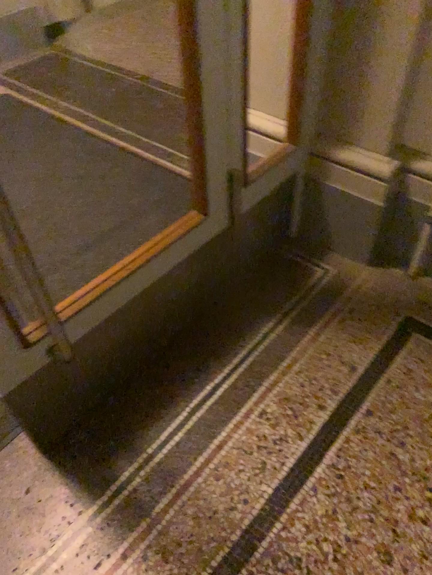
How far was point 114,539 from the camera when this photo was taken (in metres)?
1.22

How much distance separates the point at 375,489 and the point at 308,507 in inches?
7.5

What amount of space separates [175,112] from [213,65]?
5.66 feet

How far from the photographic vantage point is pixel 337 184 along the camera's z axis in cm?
173

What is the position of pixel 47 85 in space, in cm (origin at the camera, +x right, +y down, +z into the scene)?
(-109, -127, 309)

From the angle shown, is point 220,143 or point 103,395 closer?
point 220,143

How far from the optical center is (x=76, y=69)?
10.6ft

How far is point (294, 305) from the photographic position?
5.67 feet

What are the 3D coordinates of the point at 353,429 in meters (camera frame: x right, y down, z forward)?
(0.40, 0.43, 1.39)

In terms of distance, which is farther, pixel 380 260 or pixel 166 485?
pixel 380 260

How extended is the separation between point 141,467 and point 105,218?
115 centimetres

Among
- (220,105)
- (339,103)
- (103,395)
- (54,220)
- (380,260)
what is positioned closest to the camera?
(220,105)

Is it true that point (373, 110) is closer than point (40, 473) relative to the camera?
No

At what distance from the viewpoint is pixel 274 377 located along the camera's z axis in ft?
5.01

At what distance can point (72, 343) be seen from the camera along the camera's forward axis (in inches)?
48.1

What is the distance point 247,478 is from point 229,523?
0.13m

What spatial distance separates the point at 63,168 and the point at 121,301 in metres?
1.37

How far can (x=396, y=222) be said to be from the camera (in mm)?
1746

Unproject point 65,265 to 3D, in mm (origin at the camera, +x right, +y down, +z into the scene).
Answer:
(-598, -66, 1908)

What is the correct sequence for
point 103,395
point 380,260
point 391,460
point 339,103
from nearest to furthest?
point 391,460 < point 103,395 < point 339,103 < point 380,260

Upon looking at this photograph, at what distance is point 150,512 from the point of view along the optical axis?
1.26 m

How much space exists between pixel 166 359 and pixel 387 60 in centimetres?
114

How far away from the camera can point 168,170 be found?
7.69 feet
